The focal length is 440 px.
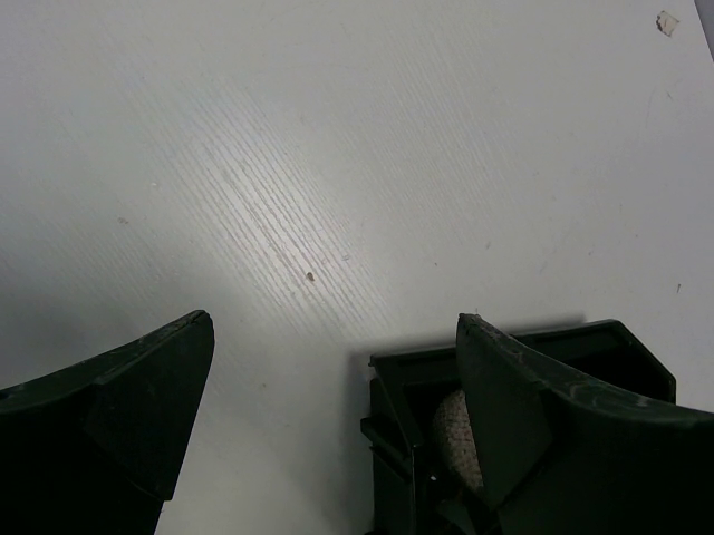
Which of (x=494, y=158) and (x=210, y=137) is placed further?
(x=494, y=158)

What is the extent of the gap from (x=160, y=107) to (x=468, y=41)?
0.24 metres

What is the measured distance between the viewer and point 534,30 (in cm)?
36.5

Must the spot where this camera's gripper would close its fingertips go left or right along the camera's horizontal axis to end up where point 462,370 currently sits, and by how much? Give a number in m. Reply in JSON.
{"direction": "right", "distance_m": 0.042}

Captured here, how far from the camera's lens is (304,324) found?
302 mm

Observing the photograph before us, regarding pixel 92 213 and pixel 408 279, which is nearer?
pixel 92 213

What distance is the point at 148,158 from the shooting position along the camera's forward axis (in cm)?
25.9

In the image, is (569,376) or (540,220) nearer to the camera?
(569,376)

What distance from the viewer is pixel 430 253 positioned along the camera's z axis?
338 mm

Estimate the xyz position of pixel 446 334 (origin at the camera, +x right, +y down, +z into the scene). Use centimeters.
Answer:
(7.8, 5.0, 34.8)

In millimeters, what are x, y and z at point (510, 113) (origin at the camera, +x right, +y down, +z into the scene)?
(134, -131, 360)

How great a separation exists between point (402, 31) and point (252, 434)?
11.97 inches

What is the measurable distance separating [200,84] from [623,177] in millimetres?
386

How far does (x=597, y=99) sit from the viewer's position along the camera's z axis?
0.40 metres

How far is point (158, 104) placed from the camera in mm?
259

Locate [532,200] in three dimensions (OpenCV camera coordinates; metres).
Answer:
(0.158, -0.062, 0.375)

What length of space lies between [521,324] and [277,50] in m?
0.29

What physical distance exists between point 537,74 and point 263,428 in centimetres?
35.8

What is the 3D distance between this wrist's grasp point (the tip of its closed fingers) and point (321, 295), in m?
0.16

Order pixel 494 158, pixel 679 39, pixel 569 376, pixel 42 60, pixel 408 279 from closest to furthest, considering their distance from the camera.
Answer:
pixel 569 376 → pixel 42 60 → pixel 408 279 → pixel 494 158 → pixel 679 39

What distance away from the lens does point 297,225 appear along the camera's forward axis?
29.6 cm

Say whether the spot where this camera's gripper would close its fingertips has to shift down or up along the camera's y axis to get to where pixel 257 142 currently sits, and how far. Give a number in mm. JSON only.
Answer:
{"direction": "up", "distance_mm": 101}

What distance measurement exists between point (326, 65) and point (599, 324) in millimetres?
306

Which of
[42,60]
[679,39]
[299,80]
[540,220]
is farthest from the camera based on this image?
[679,39]

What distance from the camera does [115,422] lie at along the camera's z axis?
0.09 meters

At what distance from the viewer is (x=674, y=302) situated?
459 millimetres

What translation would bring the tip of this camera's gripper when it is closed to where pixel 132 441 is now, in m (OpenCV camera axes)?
(-0.042, 0.021, -0.054)
